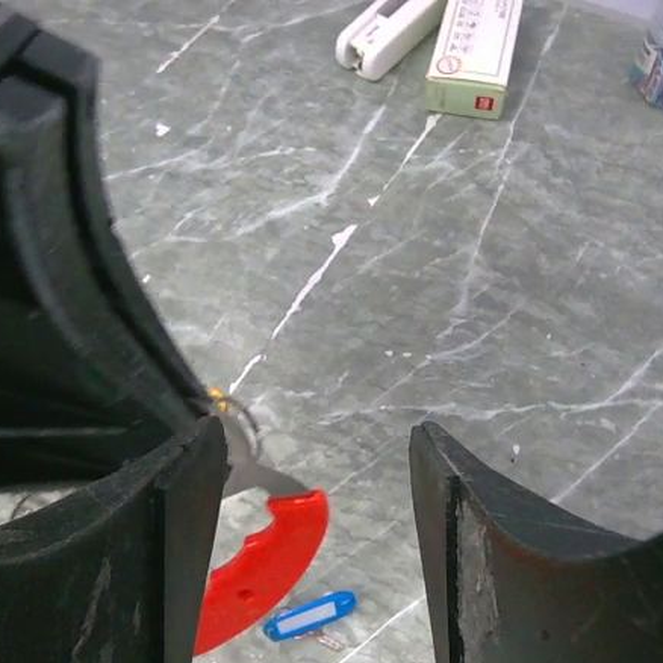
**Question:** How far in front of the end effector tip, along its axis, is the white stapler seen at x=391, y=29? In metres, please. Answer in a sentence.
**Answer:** In the pointing direction, the distance still to close between the jaws and the white stapler seen at x=391, y=29 is 0.392 m.

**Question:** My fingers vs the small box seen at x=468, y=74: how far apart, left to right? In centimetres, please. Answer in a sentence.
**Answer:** Compared with the fingertips, the small box seen at x=468, y=74 sits off to the side by 9.1 cm to the right.

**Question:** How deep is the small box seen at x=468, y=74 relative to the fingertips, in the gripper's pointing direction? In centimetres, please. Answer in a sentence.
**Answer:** In the gripper's forward direction, the gap from the tips to the small box seen at x=468, y=74 measures 33.1 cm.

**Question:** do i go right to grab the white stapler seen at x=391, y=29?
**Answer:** yes

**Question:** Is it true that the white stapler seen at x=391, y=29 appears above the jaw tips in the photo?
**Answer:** Yes.

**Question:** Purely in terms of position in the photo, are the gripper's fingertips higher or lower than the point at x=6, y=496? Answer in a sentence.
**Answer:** In the photo, the gripper's fingertips appear higher than the point at x=6, y=496.

